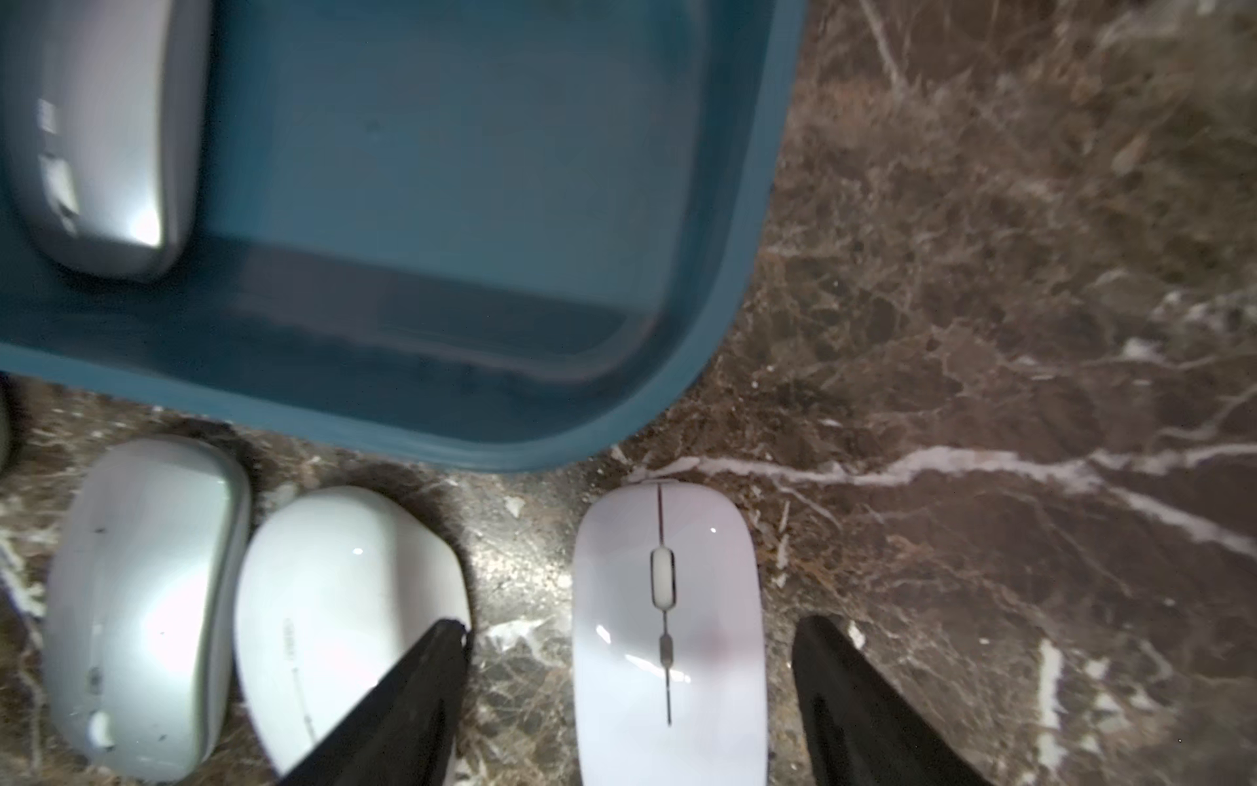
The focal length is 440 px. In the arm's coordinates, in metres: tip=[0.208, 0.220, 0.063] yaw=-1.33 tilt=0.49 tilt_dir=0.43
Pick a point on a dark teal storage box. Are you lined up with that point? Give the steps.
Dark teal storage box: pixel (455, 285)
Spot straight below the gripper: (638, 579)
Offset right in the image ~ -0.064 m
Offset up in the image ~ 0.085 m
Image right, in the arm's axes = (cos(yaw), sin(yaw)) = (cos(-1.33), sin(-1.33)) = (0.238, -0.971)
Image up, in the arm's axes = (-sin(yaw), cos(yaw)) = (0.971, 0.238)
Move = offset right * image right + offset up * image up = -0.064 * (0.238, -0.971) + 0.085 * (0.971, 0.238) = (0.067, 0.082) m
New position = tip + move = (0.208, 0.220) + (0.067, 0.082) = (0.275, 0.302) m
Distance to move = sqrt(0.067**2 + 0.082**2) = 0.106 m
Lined up (within 0.02 m)? 0.106 >= 0.02, so no
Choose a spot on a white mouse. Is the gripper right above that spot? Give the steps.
White mouse: pixel (670, 678)
Spot straight below the gripper: (638, 579)
Offset right in the image ~ 0.009 m
Offset up in the image ~ -0.025 m
Image right, in the arm's axes = (cos(yaw), sin(yaw)) = (cos(-1.33), sin(-1.33)) = (0.238, -0.971)
Image up, in the arm's axes = (-sin(yaw), cos(yaw)) = (0.971, 0.238)
Move = offset right * image right + offset up * image up = 0.009 * (0.238, -0.971) + (-0.025) * (0.971, 0.238) = (-0.022, -0.015) m
New position = tip + move = (0.208, 0.220) + (-0.022, -0.015) = (0.186, 0.205) m
Distance to move = sqrt((-0.022)**2 + (-0.015)**2) = 0.027 m
Lined up (within 0.02 m)? 0.027 >= 0.02, so no
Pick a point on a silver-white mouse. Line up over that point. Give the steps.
Silver-white mouse: pixel (154, 530)
Spot straight below the gripper: (638, 579)
Offset right in the image ~ -0.158 m
Offset up in the image ~ 0.008 m
Image right, in the arm's axes = (cos(yaw), sin(yaw)) = (cos(-1.33), sin(-1.33)) = (0.238, -0.971)
Image up, in the arm's axes = (-sin(yaw), cos(yaw)) = (0.971, 0.238)
Move = offset right * image right + offset up * image up = -0.158 * (0.238, -0.971) + 0.008 * (0.971, 0.238) = (-0.030, 0.155) m
New position = tip + move = (0.208, 0.220) + (-0.030, 0.155) = (0.178, 0.375) m
Distance to move = sqrt((-0.030)**2 + 0.155**2) = 0.158 m
Lined up before moving (within 0.02 m)? 0.158 >= 0.02, so no
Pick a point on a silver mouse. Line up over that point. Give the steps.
Silver mouse: pixel (107, 67)
Spot straight below the gripper: (638, 579)
Offset right in the image ~ -0.160 m
Offset up in the image ~ 0.141 m
Image right, in the arm's axes = (cos(yaw), sin(yaw)) = (cos(-1.33), sin(-1.33)) = (0.238, -0.971)
Image up, in the arm's axes = (-sin(yaw), cos(yaw)) = (0.971, 0.238)
Move = offset right * image right + offset up * image up = -0.160 * (0.238, -0.971) + 0.141 * (0.971, 0.238) = (0.099, 0.189) m
New position = tip + move = (0.208, 0.220) + (0.099, 0.189) = (0.307, 0.409) m
Distance to move = sqrt(0.099**2 + 0.189**2) = 0.213 m
Lined up before moving (within 0.02 m)? 0.213 >= 0.02, so no
